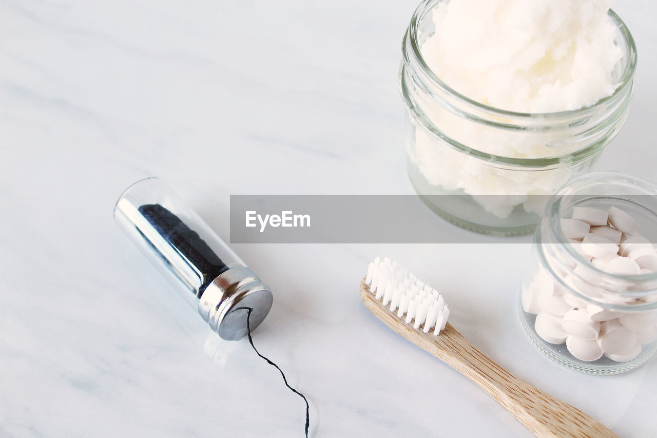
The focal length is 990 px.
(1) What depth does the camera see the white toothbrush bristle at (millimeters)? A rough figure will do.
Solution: 308 mm.
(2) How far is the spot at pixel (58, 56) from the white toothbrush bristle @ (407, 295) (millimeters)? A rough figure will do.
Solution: 191 mm.
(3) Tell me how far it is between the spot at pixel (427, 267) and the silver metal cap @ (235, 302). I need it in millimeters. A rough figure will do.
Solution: 70 mm.
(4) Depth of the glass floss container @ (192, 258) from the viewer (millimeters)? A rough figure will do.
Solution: 318 mm.
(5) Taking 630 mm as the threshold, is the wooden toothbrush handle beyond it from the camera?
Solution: No.
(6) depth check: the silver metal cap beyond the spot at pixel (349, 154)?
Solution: No.
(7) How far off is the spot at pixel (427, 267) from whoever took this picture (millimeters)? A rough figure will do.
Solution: 334 mm.
